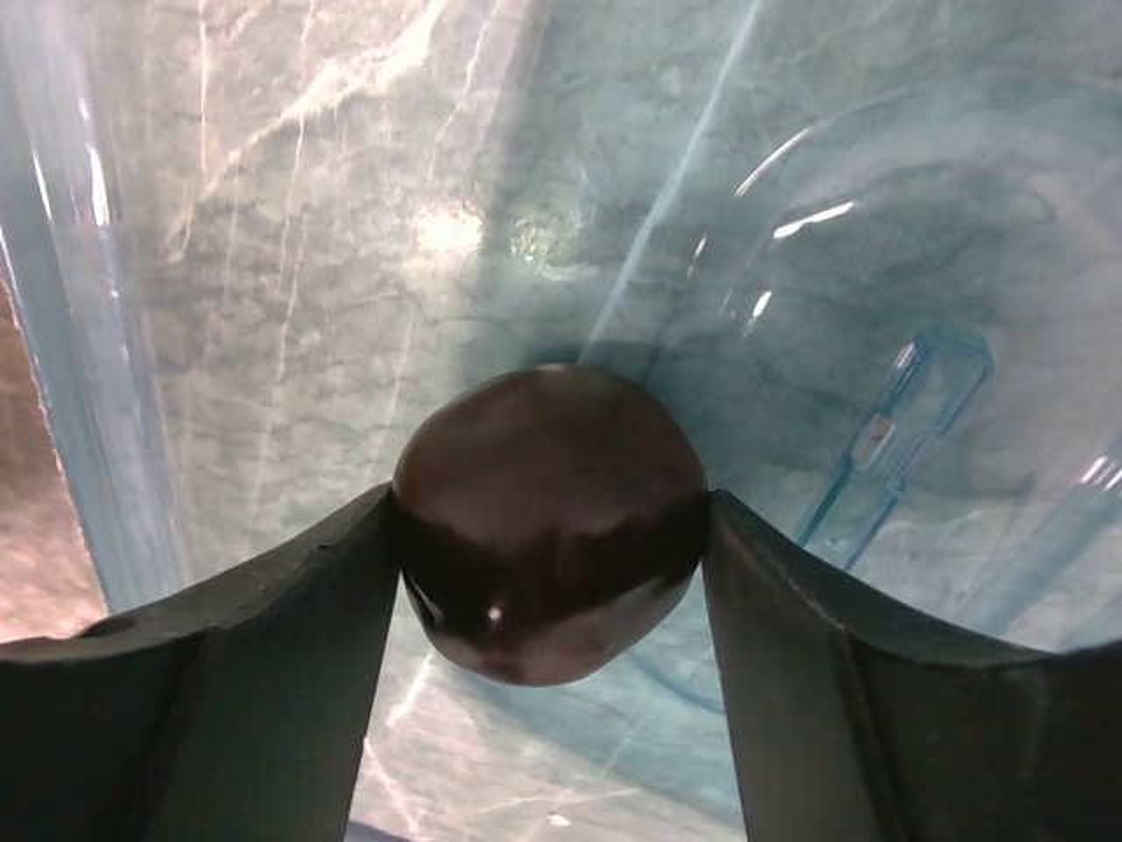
- Would a ruler show the dark round food at pixel (551, 518) as wider than 100 millimeters? (yes/no)
- No.
- How far is the dark round food at pixel (551, 518) from where the picture was taken? Reply in plain English.
- Roughly 121 millimeters from the viewpoint.
